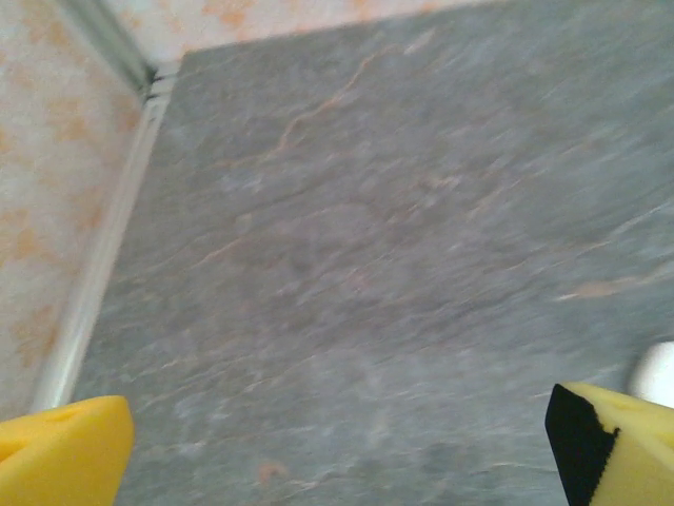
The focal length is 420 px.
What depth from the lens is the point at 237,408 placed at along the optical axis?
0.943ft

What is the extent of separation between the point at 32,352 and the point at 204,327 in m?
0.201

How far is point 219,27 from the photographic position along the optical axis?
47.6 centimetres

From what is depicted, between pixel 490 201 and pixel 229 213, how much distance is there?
0.218m

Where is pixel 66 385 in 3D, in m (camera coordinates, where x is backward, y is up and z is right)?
(-0.331, -0.106, -0.214)

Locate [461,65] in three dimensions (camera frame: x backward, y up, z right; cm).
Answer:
(-38.0, 17.4, 12.0)

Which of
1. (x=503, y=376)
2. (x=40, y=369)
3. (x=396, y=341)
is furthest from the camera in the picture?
(x=40, y=369)

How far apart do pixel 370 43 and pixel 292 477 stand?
39.8 cm

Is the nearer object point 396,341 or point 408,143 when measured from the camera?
point 396,341

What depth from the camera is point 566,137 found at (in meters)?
0.321

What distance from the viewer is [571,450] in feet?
0.284

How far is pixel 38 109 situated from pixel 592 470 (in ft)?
1.661

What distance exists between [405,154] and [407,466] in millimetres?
236

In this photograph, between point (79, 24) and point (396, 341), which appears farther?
point (79, 24)

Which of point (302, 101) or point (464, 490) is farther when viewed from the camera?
point (302, 101)

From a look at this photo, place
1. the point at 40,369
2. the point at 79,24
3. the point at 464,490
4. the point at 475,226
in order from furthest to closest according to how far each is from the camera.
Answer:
the point at 79,24 → the point at 40,369 → the point at 475,226 → the point at 464,490

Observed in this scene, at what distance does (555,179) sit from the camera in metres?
0.307

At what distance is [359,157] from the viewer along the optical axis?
1.182 ft

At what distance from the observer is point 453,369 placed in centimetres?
26.6

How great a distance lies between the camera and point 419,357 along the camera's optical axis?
0.897 feet

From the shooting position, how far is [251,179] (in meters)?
0.379

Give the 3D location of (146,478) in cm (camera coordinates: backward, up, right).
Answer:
(-28.1, -15.3, -12.7)

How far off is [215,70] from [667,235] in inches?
17.65
